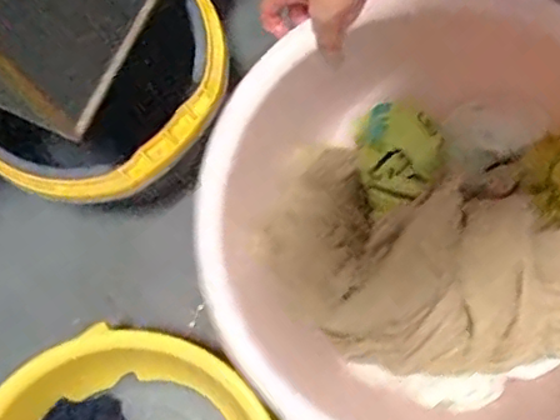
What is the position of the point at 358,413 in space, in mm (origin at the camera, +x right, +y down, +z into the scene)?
(68, 176, 605)

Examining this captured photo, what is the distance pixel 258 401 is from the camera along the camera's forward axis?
24.87 inches

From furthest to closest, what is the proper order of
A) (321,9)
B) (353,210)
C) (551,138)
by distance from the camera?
1. (353,210)
2. (551,138)
3. (321,9)

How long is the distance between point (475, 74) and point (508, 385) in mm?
274

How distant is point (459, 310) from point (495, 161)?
0.476ft

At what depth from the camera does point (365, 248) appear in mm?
562

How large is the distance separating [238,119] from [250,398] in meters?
0.250

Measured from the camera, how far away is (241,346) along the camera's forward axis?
2.068 ft

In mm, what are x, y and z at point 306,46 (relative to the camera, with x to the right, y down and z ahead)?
(22, -134, 574)

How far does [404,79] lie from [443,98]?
4.0cm

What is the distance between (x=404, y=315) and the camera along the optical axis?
1.828 ft

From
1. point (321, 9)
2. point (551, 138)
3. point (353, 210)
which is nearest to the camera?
point (321, 9)

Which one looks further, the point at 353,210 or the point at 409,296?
the point at 353,210

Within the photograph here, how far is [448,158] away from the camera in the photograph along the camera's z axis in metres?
0.614

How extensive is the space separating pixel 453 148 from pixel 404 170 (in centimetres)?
5.0

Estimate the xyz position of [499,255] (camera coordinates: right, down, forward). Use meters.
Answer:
(0.165, 0.034, 0.523)

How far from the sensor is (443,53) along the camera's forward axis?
2.039 feet

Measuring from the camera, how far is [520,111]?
594mm

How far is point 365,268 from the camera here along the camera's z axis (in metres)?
0.548

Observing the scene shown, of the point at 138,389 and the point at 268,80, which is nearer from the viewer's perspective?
the point at 268,80

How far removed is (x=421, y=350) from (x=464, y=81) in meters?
0.240

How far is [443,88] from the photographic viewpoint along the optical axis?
2.037 feet
